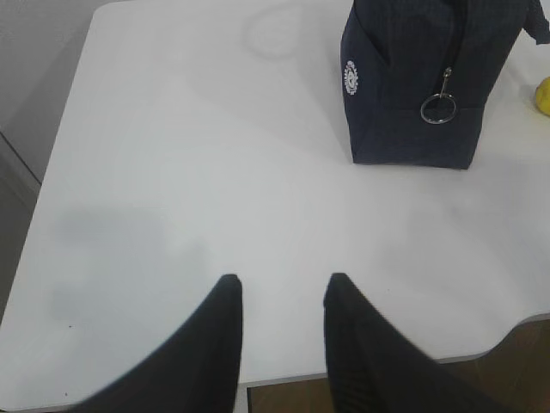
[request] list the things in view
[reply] A dark bag with a metal ring, part of a yellow object, a white table and two dark gripper fingers.
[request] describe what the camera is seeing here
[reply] Two dark gripper fingers reach over a mostly empty white surface, with a dark fabric bag near the top right and part of a yellow object at the right edge.
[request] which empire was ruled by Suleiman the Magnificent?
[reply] the Ottoman Empire
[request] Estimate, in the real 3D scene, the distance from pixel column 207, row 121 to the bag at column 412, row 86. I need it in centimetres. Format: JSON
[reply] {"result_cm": 23.6}
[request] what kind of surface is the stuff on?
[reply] a glossy white tabletop
